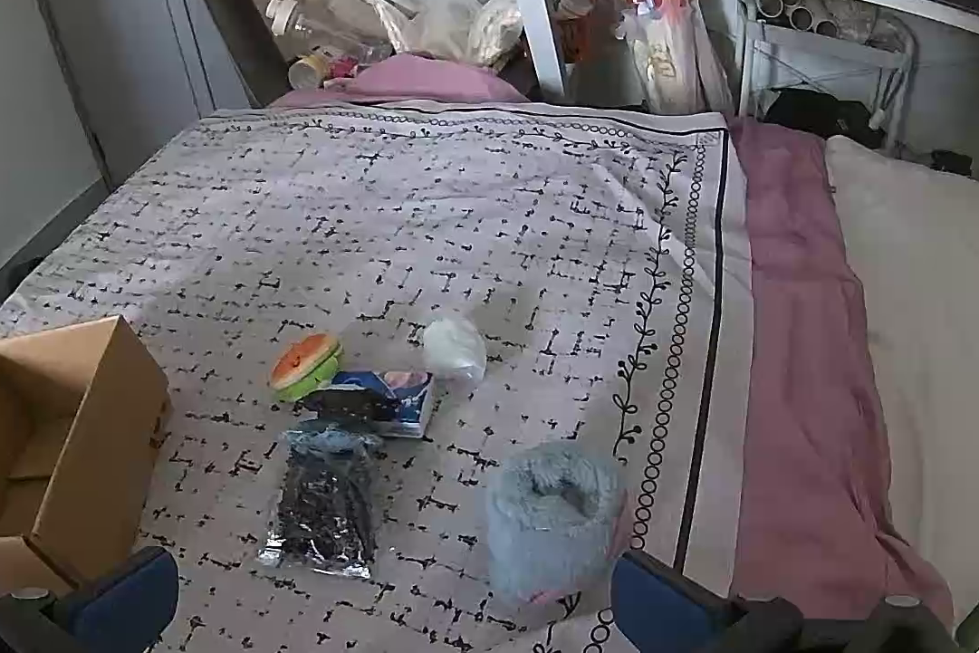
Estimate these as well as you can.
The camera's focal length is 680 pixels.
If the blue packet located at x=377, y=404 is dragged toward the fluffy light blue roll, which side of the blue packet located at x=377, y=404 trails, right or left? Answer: left
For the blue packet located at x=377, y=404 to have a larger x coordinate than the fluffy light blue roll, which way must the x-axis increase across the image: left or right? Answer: left
